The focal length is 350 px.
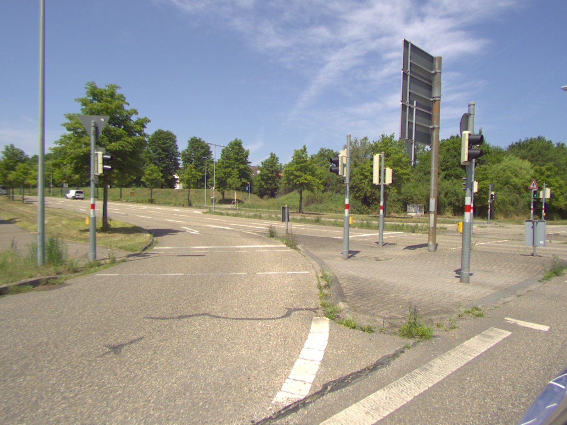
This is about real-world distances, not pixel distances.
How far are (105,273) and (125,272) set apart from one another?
43 centimetres

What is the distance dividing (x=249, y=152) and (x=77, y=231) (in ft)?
183

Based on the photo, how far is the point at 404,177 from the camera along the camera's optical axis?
39144mm

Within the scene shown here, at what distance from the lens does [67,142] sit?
16.3 metres

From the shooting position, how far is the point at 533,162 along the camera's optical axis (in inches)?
2019

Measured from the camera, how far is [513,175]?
4672 cm

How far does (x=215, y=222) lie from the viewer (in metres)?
26.0

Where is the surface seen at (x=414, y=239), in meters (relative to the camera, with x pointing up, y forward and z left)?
(-1.21, 16.36, -6.04)

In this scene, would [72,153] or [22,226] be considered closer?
[72,153]

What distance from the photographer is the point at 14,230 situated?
18.0 m

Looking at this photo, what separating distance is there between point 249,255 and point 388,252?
451 cm

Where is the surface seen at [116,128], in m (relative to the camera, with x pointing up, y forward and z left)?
(3.64, 15.73, 7.53)

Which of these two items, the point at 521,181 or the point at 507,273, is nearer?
the point at 507,273

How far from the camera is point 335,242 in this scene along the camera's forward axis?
1453 cm

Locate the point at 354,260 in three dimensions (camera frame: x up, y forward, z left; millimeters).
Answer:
(-1290, 9771, -1967)

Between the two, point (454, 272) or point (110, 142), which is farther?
point (110, 142)

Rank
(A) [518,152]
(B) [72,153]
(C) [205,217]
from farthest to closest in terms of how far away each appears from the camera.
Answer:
(A) [518,152], (C) [205,217], (B) [72,153]

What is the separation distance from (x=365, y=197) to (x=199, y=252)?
3963 cm

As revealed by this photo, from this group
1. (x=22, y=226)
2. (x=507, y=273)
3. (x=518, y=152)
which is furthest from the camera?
(x=518, y=152)

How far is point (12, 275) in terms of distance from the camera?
253 inches

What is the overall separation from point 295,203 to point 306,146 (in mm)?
10725

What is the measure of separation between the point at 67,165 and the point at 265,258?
11.4 meters

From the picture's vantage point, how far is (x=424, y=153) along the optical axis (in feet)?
169
